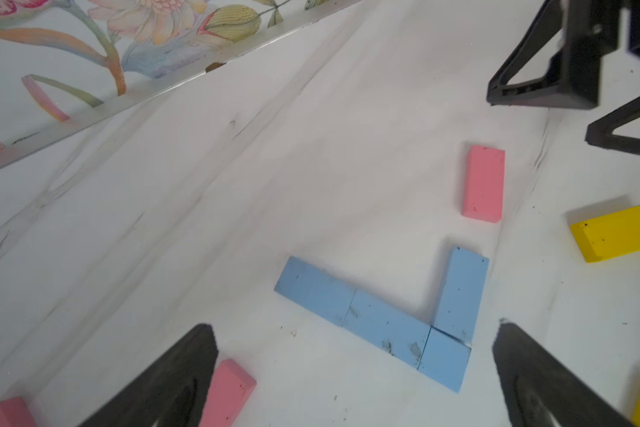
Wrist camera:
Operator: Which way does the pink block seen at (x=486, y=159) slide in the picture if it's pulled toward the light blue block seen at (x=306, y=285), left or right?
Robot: left
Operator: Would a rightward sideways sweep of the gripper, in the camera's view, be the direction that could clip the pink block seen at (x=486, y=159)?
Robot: yes
